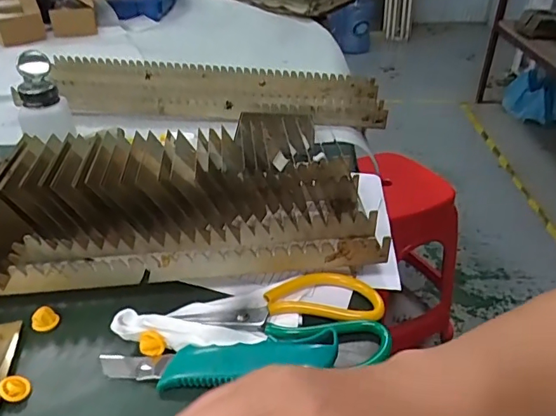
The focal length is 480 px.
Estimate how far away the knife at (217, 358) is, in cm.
35.9
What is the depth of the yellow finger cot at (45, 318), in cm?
40.6
